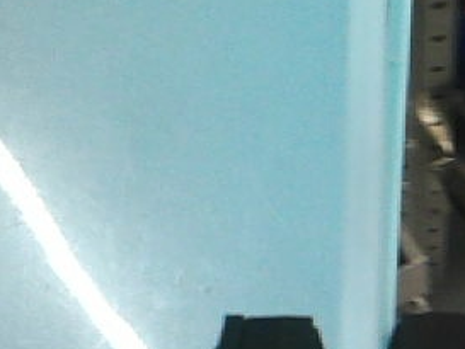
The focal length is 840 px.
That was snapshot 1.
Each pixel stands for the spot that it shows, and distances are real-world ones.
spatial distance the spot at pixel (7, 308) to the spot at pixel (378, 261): 132 millimetres
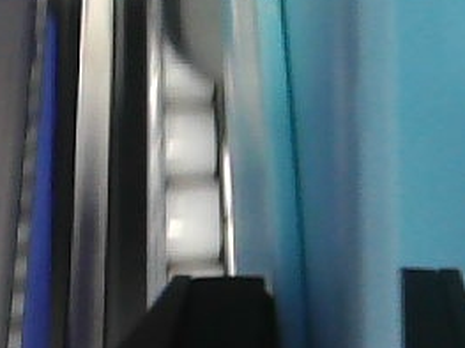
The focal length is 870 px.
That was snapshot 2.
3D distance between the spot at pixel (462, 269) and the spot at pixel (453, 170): 24 millimetres
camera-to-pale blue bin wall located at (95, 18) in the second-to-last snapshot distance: 240 millimetres
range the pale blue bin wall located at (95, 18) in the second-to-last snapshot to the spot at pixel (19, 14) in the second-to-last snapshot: 20 millimetres
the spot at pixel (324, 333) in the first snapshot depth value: 222 millimetres
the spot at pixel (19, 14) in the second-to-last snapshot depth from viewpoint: 235 millimetres
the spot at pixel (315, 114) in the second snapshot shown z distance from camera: 112 millimetres
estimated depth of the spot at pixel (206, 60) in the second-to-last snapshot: 243 millimetres
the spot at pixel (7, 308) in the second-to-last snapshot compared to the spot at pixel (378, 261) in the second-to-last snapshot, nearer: The spot at pixel (378, 261) in the second-to-last snapshot
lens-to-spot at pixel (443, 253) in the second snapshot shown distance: 211 millimetres
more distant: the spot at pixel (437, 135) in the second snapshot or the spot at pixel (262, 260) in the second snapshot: The spot at pixel (437, 135) in the second snapshot
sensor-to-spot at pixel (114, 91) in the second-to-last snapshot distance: 239 millimetres
